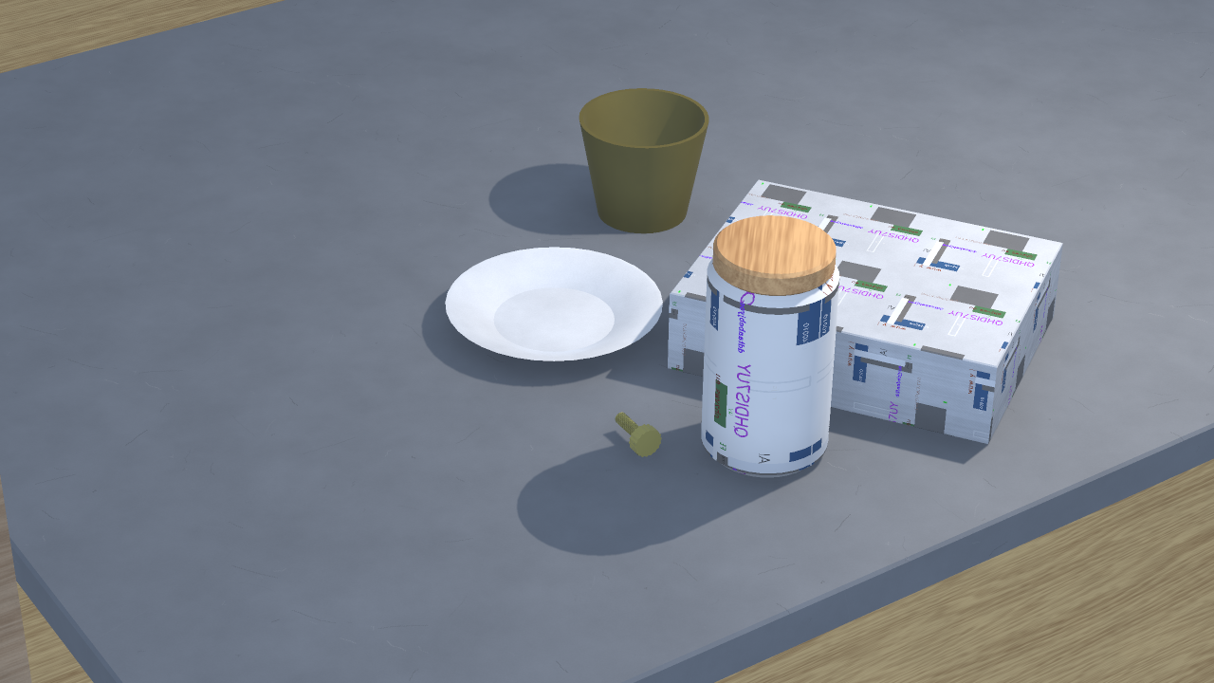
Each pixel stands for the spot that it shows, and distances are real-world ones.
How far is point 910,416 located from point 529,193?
386 millimetres

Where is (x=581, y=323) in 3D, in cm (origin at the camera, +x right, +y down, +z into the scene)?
(-1.7, -1.2, 162.6)

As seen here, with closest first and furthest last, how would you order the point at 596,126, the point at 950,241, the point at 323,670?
the point at 323,670 < the point at 950,241 < the point at 596,126

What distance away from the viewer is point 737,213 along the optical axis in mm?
1644

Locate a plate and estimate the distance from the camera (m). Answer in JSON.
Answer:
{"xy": [554, 304], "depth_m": 1.647}

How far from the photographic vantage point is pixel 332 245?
171.9cm

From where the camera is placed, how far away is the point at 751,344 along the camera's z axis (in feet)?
4.698

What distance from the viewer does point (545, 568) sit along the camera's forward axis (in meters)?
1.410

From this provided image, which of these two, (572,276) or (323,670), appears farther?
(572,276)

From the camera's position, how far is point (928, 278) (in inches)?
62.01

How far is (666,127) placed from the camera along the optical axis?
1.765 meters

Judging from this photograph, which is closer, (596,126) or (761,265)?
(761,265)

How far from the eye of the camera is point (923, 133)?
1870mm

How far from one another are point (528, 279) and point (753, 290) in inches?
11.26

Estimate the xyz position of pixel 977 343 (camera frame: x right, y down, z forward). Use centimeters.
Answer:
(22.9, 0.1, 150.9)

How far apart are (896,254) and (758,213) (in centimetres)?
10.2

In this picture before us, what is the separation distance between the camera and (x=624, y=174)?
1.702 meters

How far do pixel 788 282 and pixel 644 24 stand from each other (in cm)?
66.5

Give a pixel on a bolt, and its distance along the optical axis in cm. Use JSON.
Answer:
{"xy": [640, 435], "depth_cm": 149.4}
